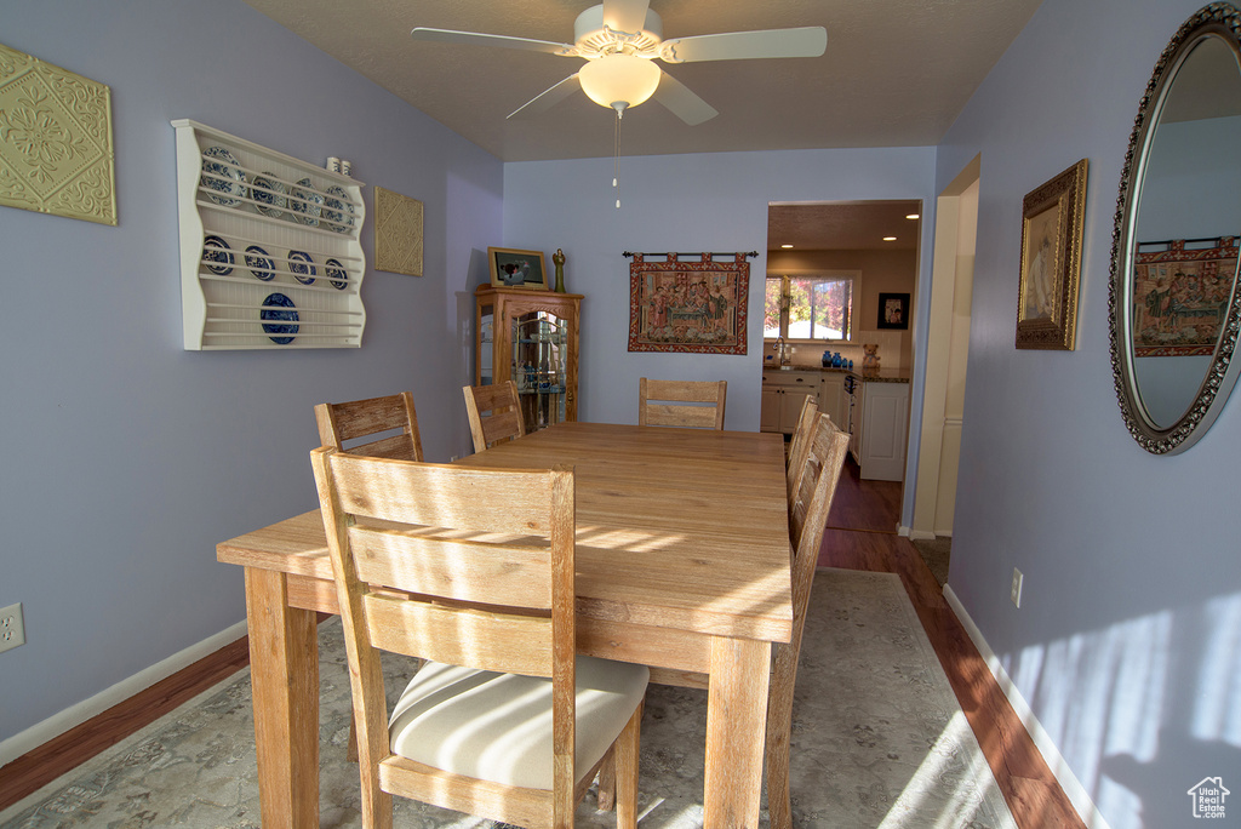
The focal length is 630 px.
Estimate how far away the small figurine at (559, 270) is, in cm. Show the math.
Edges: (558, 248), (558, 293)
Real span ~ 30.4 cm
Span in the image = 293 - 248 = 45 px
Depth = focal length * real span / span in the image = 630 * 30.4 / 45 = 425.6 cm
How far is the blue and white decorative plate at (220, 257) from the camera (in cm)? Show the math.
Edges: (218, 236), (218, 275)
Real span ~ 14.1 cm
Span in the image = 275 - 236 = 39 px
Depth = focal length * real span / span in the image = 630 * 14.1 / 39 = 227.8 cm
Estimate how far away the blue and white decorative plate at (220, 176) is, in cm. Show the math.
Edges: (221, 146), (221, 205)
Real span ~ 21.3 cm
Span in the image = 205 - 146 = 59 px
Depth = focal length * real span / span in the image = 630 * 21.3 / 59 = 227.4 cm
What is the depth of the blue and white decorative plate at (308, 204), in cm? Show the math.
Edges: (306, 177), (307, 225)
Real span ~ 20.1 cm
Span in the image = sqrt((307 - 306)**2 + (225 - 177)**2) = 48 px
Depth = focal length * real span / span in the image = 630 * 20.1 / 48 = 263.8 cm
